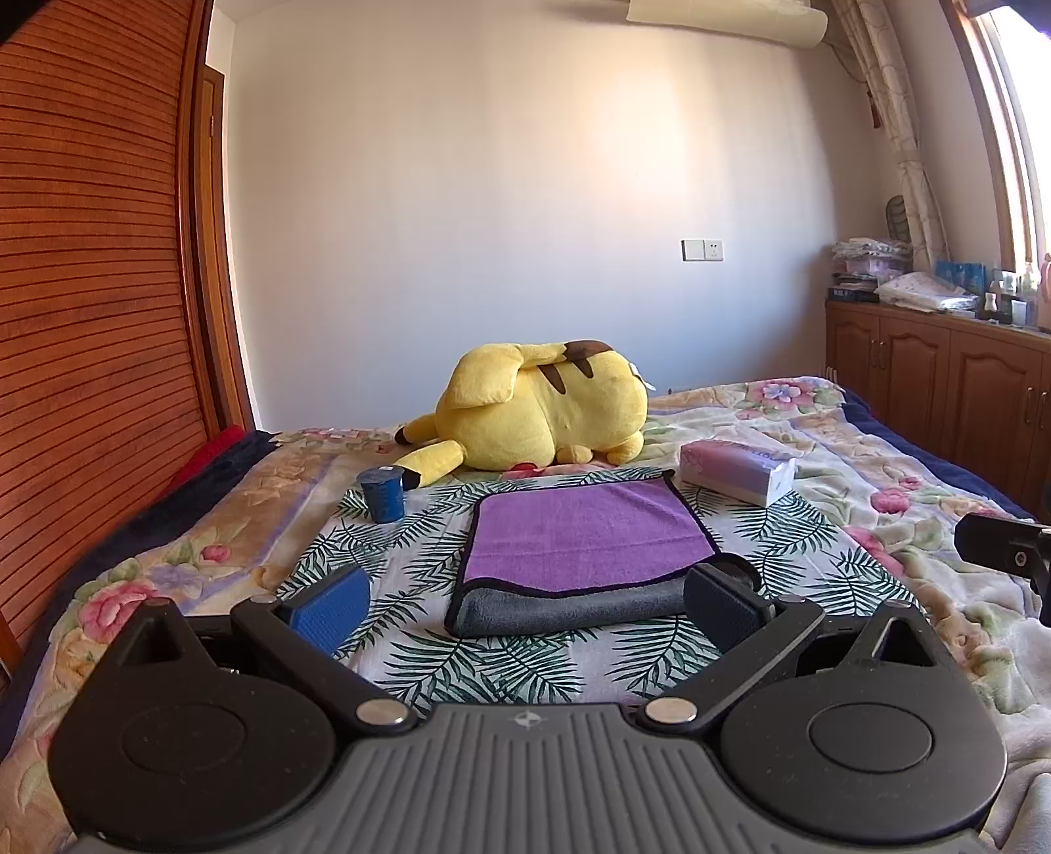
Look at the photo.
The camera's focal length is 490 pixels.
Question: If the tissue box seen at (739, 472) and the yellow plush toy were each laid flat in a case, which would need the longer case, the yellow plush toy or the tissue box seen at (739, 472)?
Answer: the yellow plush toy

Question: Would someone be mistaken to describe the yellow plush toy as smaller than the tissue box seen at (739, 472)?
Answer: yes

